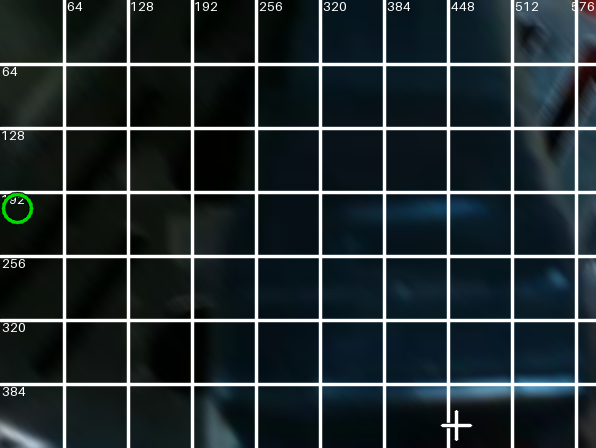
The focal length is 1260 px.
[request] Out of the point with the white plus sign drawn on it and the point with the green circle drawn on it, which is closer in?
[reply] the point with the white plus sign drawn on it
